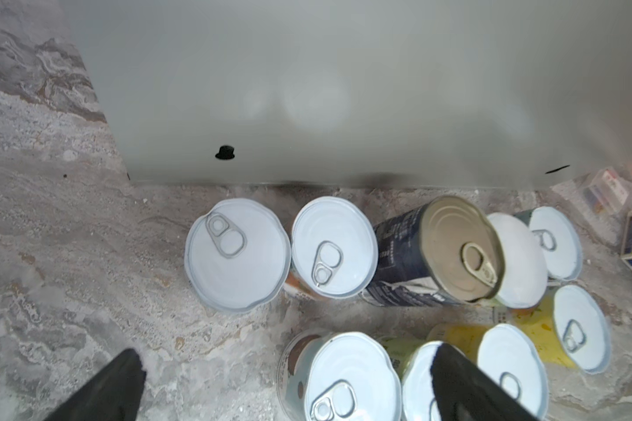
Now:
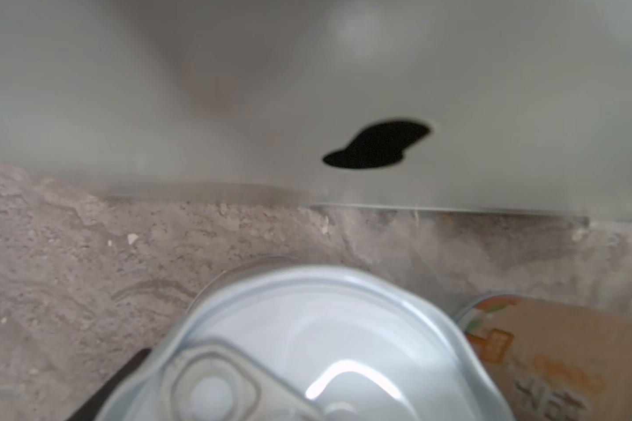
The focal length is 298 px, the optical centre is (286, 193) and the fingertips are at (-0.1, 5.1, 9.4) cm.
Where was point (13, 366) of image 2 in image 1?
[97, 251]
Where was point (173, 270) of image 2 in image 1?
[163, 212]
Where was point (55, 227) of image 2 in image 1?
[111, 197]
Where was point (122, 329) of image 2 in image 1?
[143, 235]
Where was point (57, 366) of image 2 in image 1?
[116, 250]
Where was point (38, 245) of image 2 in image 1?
[104, 204]
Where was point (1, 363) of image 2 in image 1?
[92, 250]
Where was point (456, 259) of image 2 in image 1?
[283, 204]
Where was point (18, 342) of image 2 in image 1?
[99, 241]
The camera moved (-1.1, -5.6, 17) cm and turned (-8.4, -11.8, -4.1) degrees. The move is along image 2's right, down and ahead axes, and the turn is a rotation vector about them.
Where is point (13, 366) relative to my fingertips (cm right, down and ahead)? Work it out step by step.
In image 1: (97, 251)
Lens distortion: small
Without the rotation = (97, 251) rotated by (8.4, 11.8, 4.1) degrees = (174, 193)
Disparity in y = 193 - 366 = -173 px
Pixels from centre = 193 - 193 = 0 px
Depth = (focal length · move down - pixels from centre · move ahead) / disparity = (298 · (-5.6) - 0 · 17) / (-173) = (-1668.8 - 0) / (-173) = -1668.8 / (-173) = 9.6 cm
Right of the camera ≈ -8.9 cm
Down from the camera ≈ 5.3 cm
From the fingertips = (right, down, depth) - fingertips = (-8.9, 5.3, 9.6) - (-0.1, 5.1, 9.4) = (-8.8, 0.2, 0.2) cm
Would closing now pinch that exact spot? no
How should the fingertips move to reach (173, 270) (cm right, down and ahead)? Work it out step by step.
In image 1: (163, 212)
Lens distortion: small
Without the rotation = (163, 212) rotated by (8.4, 11.8, 4.1) degrees = (230, 162)
Disparity in y = 162 - 270 = -108 px
Pixels from centre = 162 - 193 = -31 px
Depth = (focal length · move down - pixels from centre · move ahead) / disparity = (298 · (-5.6) - (-31) · 17) / (-108) = (-1668.8 - (-527)) / (-108) = -1141.8 / (-108) = 10.6 cm
Right of the camera = (x - centre x) · depth / focal length = (173 - 286) · 10.6 / 298 = -4.0 cm
Down from the camera = (y - centre y) · depth / focal length = (270 - 193) · 10.6 / 298 = 2.7 cm
From the fingertips = (right, down, depth) - fingertips = (-4.0, 2.7, 10.6) - (-0.1, 5.1, 9.4) = (-3.9, -2.4, 1.2) cm
Would closing now pinch that exact spot? no
